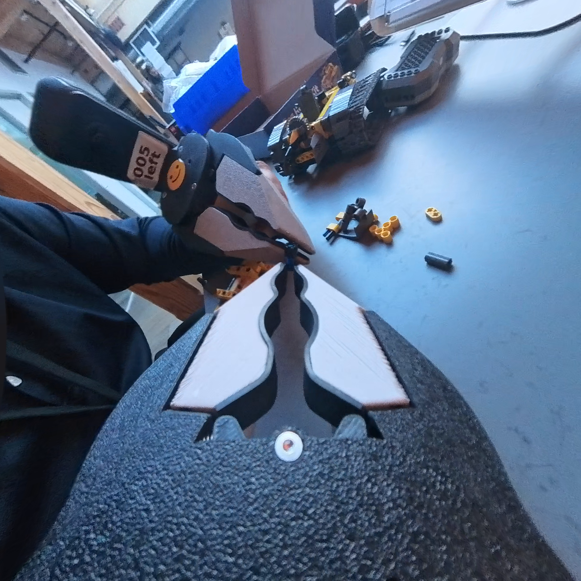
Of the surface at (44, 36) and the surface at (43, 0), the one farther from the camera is the surface at (44, 36).
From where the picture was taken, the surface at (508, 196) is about 0.176 m away.
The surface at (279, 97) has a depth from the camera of 0.673 m.
